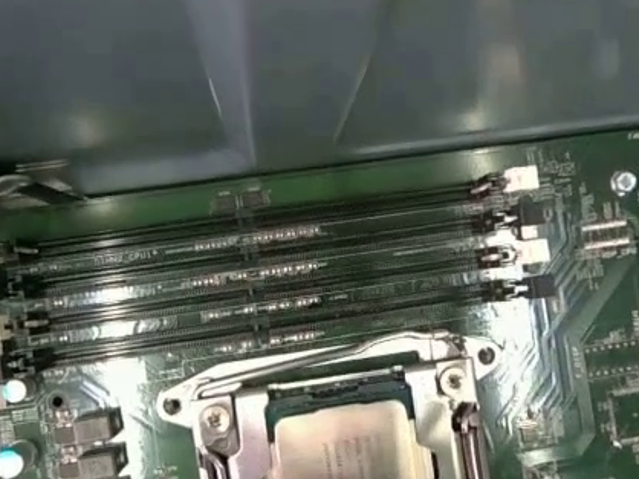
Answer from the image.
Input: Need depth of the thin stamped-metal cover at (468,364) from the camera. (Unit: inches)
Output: around 6.9 inches
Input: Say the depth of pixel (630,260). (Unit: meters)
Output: around 0.188 meters
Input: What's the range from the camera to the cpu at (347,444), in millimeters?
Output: around 168 millimeters
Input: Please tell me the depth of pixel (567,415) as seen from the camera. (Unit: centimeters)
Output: around 18.2 centimeters
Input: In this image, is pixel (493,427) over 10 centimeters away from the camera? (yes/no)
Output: yes
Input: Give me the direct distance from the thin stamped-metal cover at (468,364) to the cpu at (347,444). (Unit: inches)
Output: around 1.7 inches
